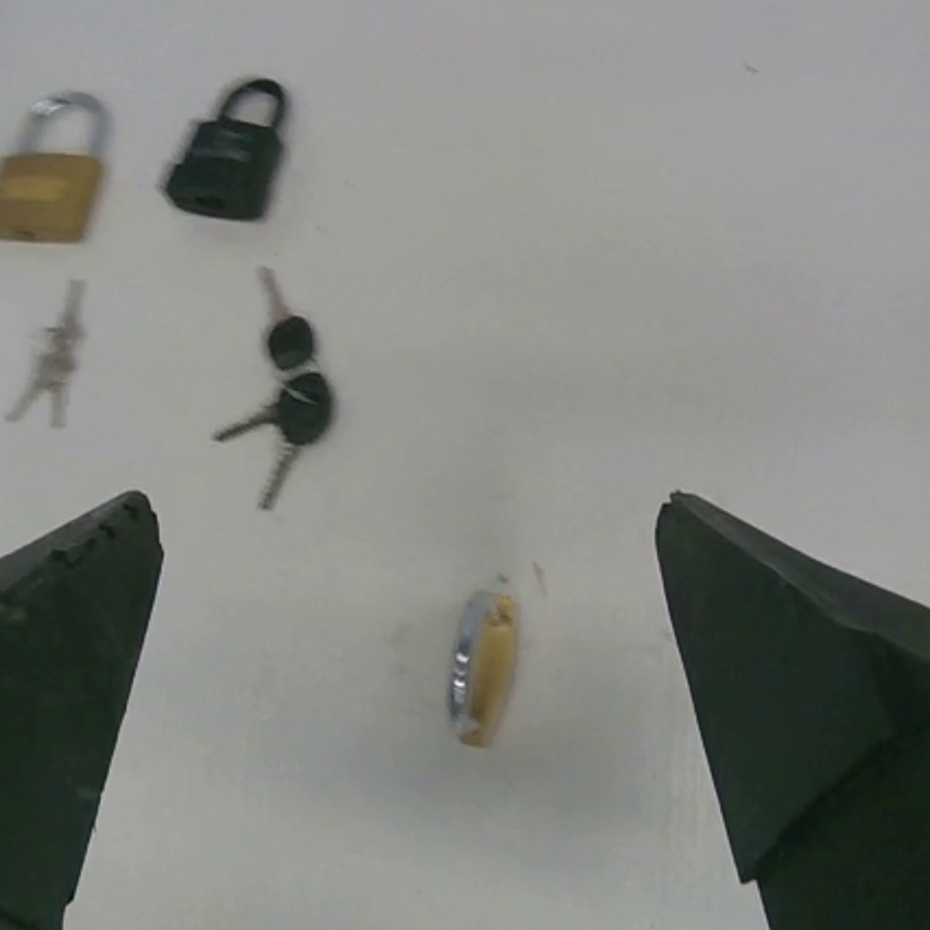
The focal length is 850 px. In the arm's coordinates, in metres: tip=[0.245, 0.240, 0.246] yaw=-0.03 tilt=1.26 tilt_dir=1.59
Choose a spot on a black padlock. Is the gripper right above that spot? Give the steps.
Black padlock: pixel (230, 158)
Where the gripper would land: (502, 640)
Offset right in the picture: about -0.136 m
Offset up in the picture: about 0.252 m
Picture right, in the arm's axes = (cos(yaw), sin(yaw)) = (cos(-0.03), sin(-0.03)) = (1.000, -0.030)
Picture up, in the arm's axes = (-sin(yaw), cos(yaw)) = (0.030, 1.000)
Move = offset right * picture right + offset up * picture up = -0.136 * (1.000, -0.030) + 0.252 * (0.030, 1.000) = (-0.128, 0.256) m
Target = tip + move = (0.245, 0.240) + (-0.128, 0.256) = (0.117, 0.496) m
Distance to move = sqrt((-0.128)^2 + 0.256^2) = 0.286 m
Lined up (within 0.02 m)? 0.286 >= 0.02, so no
